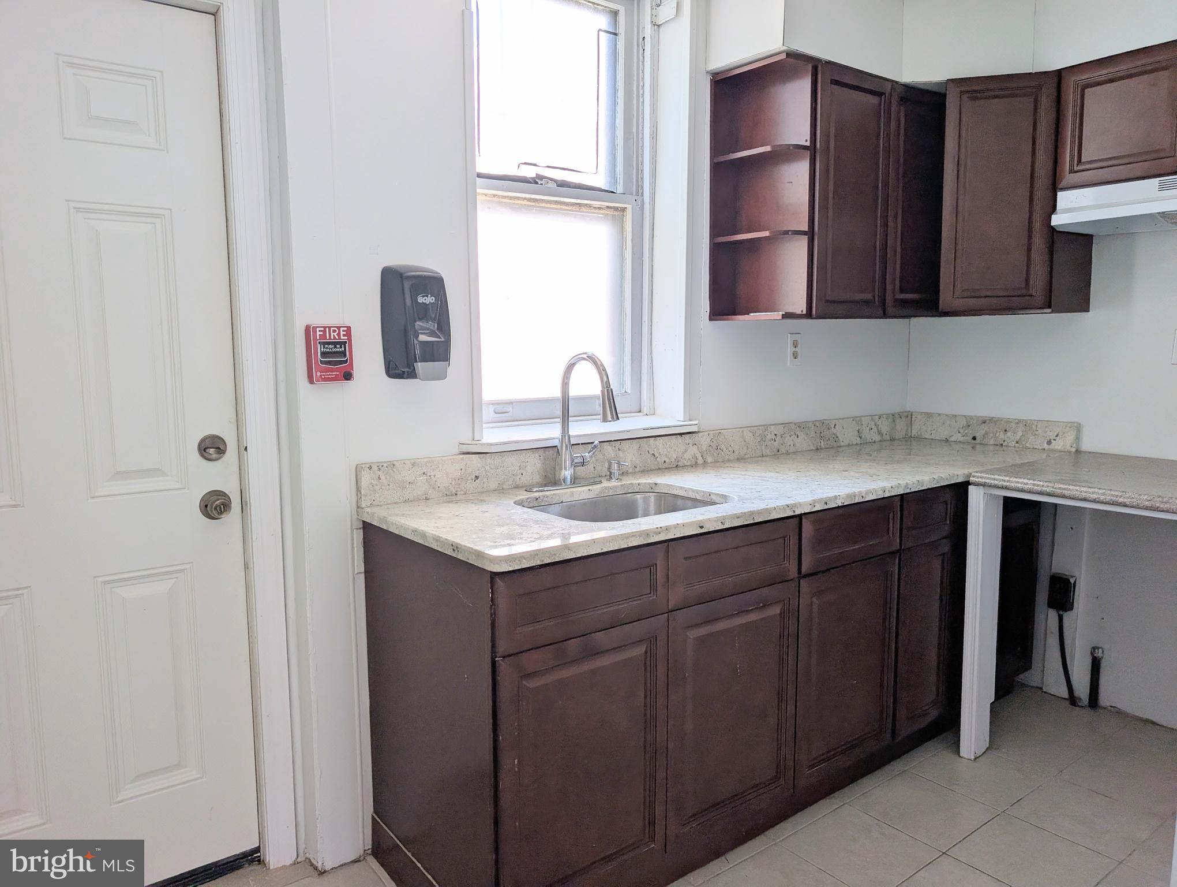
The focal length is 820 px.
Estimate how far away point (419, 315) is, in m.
1.963
